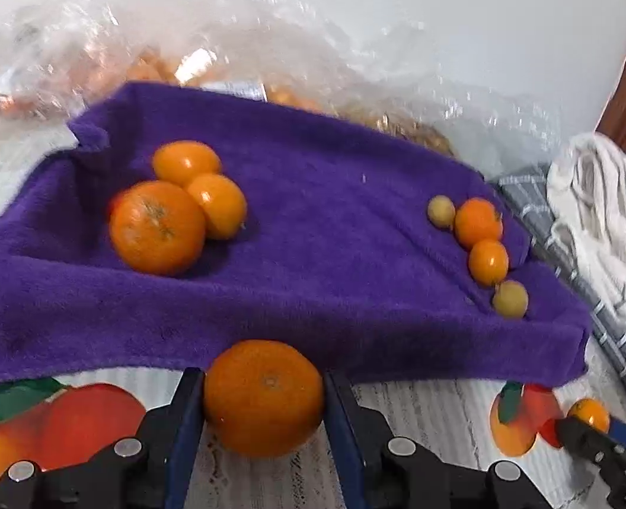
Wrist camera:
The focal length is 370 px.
**Question:** Taking 6 centimeters as the threshold, is the spot at pixel x=144, y=375 beyond it from the camera?
**Answer:** yep

**Question:** Identify whichever of the spot at pixel x=35, y=173 and the spot at pixel x=489, y=77 lies farther from the camera.
**Answer:** the spot at pixel x=489, y=77

**Question:** What's the camera's distance to the spot at pixel x=434, y=242?
**Answer:** about 26.0 centimeters

**Question:** Tell me the distance from the viewpoint to the spot at pixel x=296, y=371.
**Answer:** about 10.7 centimeters

**Question:** Who is nearer to the camera, the spot at pixel x=220, y=154 or the spot at pixel x=383, y=349?
**Answer:** the spot at pixel x=383, y=349

